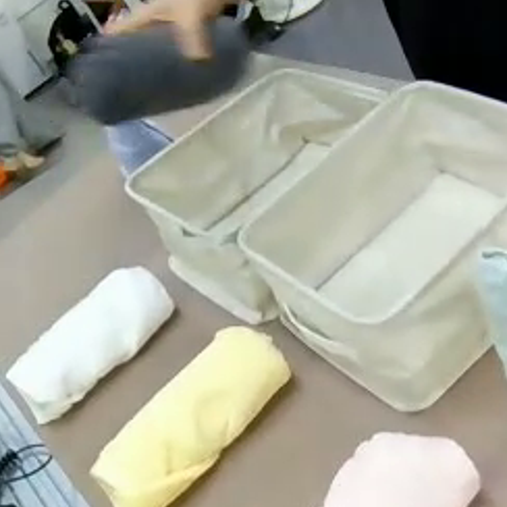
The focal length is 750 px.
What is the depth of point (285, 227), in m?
0.762
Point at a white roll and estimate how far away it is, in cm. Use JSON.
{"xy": [111, 325], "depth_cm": 87.4}
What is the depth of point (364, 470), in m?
0.567
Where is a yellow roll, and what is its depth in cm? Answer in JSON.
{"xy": [198, 414], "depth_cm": 70.9}
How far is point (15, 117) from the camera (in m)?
3.320
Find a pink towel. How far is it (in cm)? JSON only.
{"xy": [406, 487], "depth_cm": 54.5}
